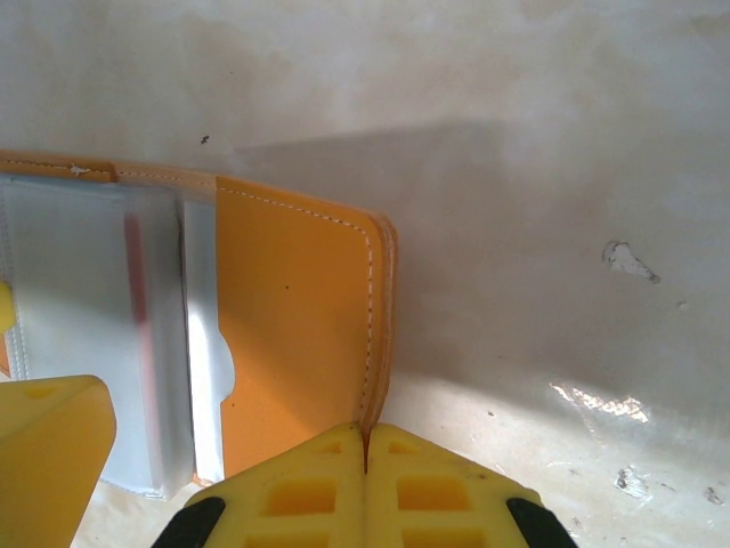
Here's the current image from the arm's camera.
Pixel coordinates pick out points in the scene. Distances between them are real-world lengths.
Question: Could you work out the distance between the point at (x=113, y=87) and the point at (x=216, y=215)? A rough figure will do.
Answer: 2 in

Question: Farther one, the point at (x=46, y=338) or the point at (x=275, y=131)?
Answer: the point at (x=46, y=338)

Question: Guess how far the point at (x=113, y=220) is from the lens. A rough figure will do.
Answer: 4 in

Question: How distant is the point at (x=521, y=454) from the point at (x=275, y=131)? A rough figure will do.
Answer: 4 in

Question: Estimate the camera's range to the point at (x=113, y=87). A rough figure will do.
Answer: 5 in

